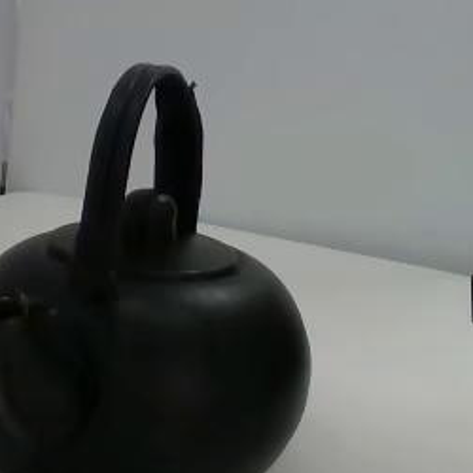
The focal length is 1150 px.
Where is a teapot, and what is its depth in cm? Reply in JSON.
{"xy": [133, 358], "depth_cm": 37.5}
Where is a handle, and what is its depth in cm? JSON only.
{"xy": [178, 122], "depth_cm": 44.3}
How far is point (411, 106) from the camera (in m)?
0.830
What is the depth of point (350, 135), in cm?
84.7
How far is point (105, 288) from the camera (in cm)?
38.1
